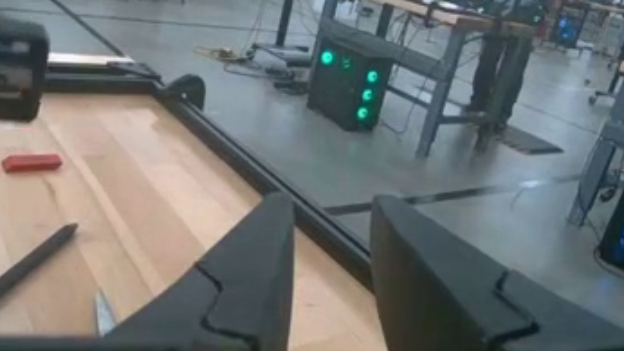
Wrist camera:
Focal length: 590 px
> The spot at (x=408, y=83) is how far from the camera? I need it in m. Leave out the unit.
4.083
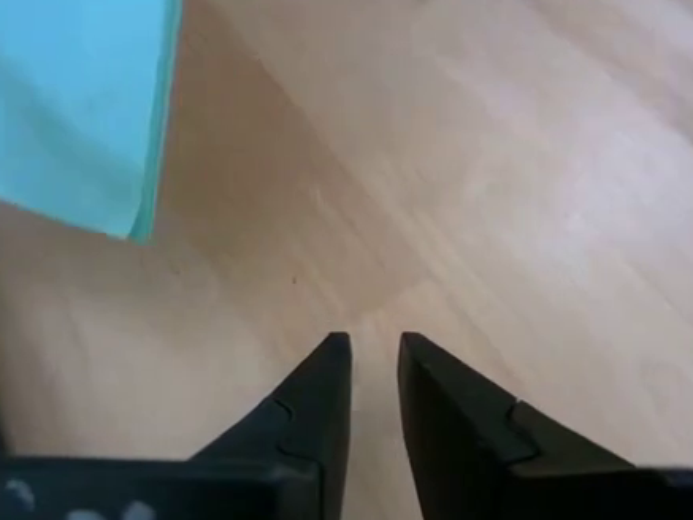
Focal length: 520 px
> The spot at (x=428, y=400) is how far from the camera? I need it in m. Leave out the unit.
0.082
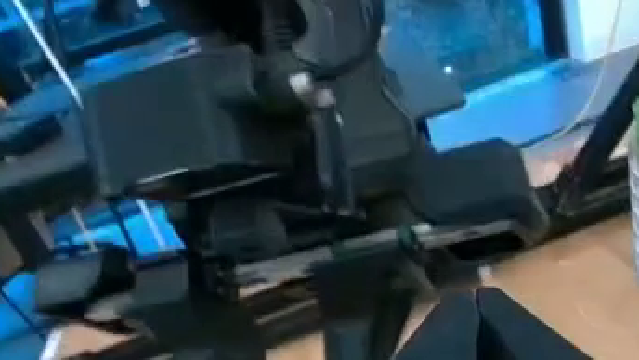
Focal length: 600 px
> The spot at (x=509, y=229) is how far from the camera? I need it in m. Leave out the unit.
0.209
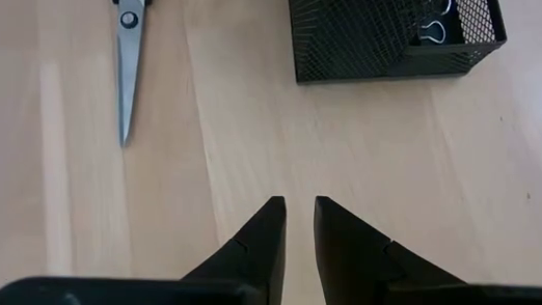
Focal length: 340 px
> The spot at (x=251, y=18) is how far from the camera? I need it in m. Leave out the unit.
0.215
